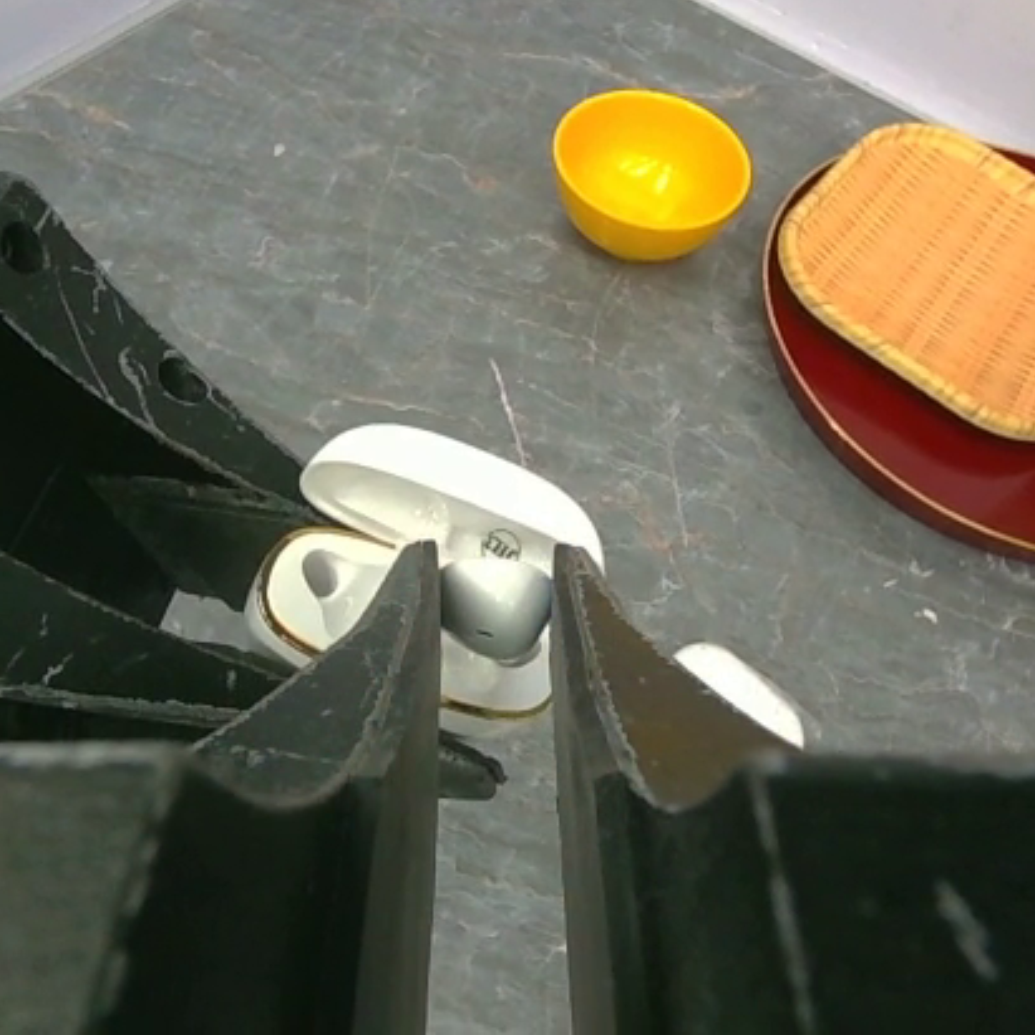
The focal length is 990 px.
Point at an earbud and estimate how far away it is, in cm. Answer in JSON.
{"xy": [497, 600], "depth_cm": 14.3}
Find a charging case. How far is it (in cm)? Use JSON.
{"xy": [401, 487], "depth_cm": 15.9}
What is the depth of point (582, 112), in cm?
56.3
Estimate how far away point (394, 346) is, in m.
0.531
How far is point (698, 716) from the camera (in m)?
0.084
